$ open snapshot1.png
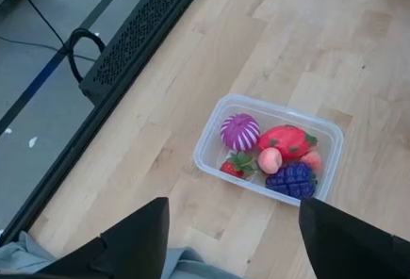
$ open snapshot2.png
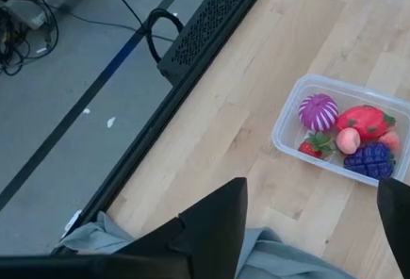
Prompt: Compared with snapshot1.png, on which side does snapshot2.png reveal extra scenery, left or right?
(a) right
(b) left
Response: (b) left

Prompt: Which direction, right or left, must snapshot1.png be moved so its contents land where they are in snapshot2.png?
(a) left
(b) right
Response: (b) right

